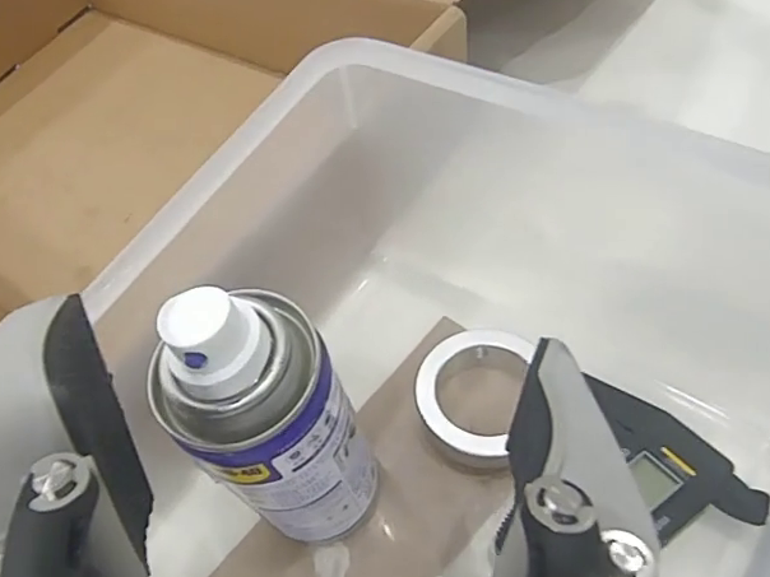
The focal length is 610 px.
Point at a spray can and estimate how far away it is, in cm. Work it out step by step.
Location: (269, 441)
Endpoints: (205, 471), (327, 349)
Size in the image = √((327 - 205)² + (471 - 349)²) = 173 px
True size ≈ 4.1 cm
Depth = focal length × true size / size in the image = 610 × 4.1 / 173 = 14.5 cm
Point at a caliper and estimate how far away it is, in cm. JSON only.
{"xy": [673, 482], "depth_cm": 18.1}
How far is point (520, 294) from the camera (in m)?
0.246
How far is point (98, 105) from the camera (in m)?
0.379
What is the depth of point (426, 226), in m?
0.250
